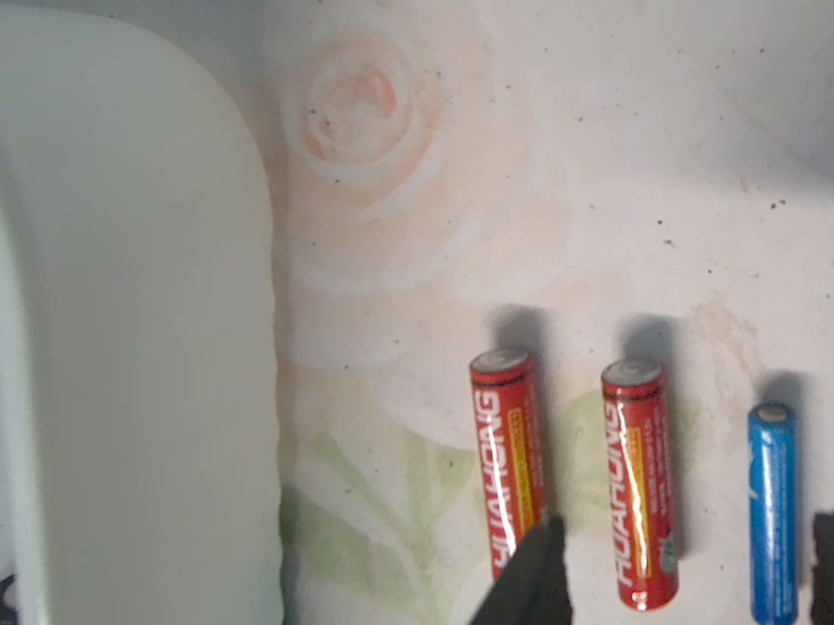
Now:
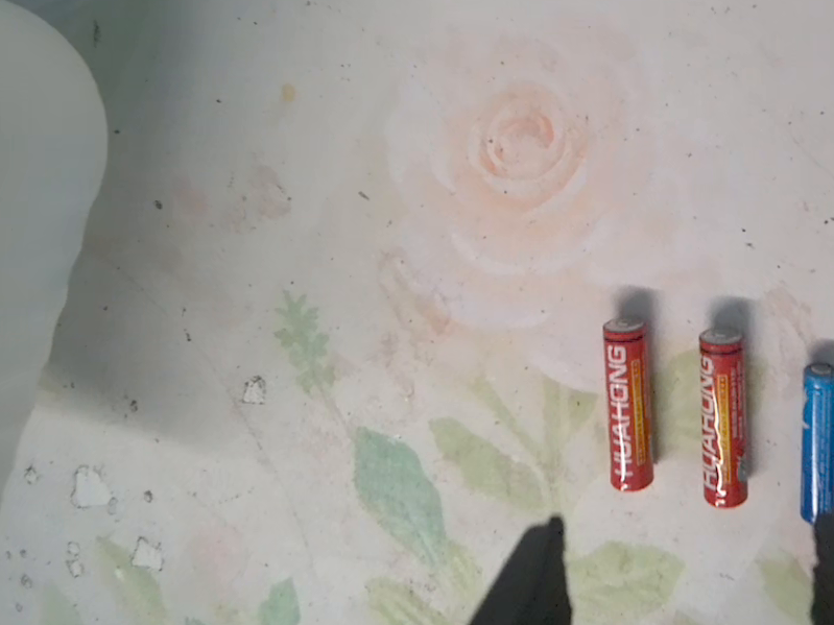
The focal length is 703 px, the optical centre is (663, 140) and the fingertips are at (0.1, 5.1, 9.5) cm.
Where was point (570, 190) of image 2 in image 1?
[422, 175]
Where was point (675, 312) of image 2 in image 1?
[573, 338]
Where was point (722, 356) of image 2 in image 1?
[634, 402]
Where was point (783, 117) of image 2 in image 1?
[707, 59]
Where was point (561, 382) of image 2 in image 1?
[426, 436]
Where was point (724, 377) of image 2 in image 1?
[637, 431]
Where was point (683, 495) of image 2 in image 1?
[594, 583]
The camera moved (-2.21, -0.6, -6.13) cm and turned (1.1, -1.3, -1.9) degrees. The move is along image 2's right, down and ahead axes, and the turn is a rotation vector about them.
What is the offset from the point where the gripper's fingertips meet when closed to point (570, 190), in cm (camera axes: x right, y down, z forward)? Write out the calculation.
Same point in image 1: (422, 175)
Lens distortion: small
With the camera's turn undone = (422, 175) rotated by (-1.1, 1.3, 1.9) degrees = (438, 181)
Shift in x = 438 - 570 = -132 px
Pixels from centre = 438 - 663 = -225 px
Depth = (focal length * move right - pixels from centre * move ahead) / shift = (703 * (-2.21) - (-225) * (-6.13)) / (-132) = (-1553.63 - 1379.25) / (-132) = -2932.88 / (-132) = 22.2 cm
Right of the camera = (x - centre x) * depth / focal length = (570 - 663) * 22.2 / 703 = -2.9 cm
Down from the camera = (y - centre y) * depth / focal length = (190 - 140) * 22.2 / 703 = 1.6 cm
From the fingertips = (right, down, depth) - fingertips = (-2.9, 1.6, 22.2) - (0.1, 5.1, 9.5) = (-3.0, -3.5, 12.7) cm
Between the fingers? no
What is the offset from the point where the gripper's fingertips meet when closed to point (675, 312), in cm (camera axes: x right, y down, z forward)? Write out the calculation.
Same point in image 1: (573, 338)
Lens distortion: small
With the camera's turn undone = (573, 338) rotated by (-1.1, 1.3, 1.9) degrees = (582, 349)
Shift in x = 582 - 675 = -93 px
Pixels from centre = 582 - 663 = -81 px
Depth = (focal length * move right - pixels from centre * move ahead) / shift = (703 * (-2.21) - (-81) * (-6.13)) / (-93) = (-1553.63 - 496.53) / (-93) = -2050.16 / (-93) = 22.0 cm
Right of the camera ~ 0.4 cm
Down from the camera ~ 5.0 cm
From the fingertips = (right, down, depth) - fingertips = (0.4, 5.0, 22.0) - (0.1, 5.1, 9.5) = (0.3, -0.1, 12.5) cm
Between the fingers? no
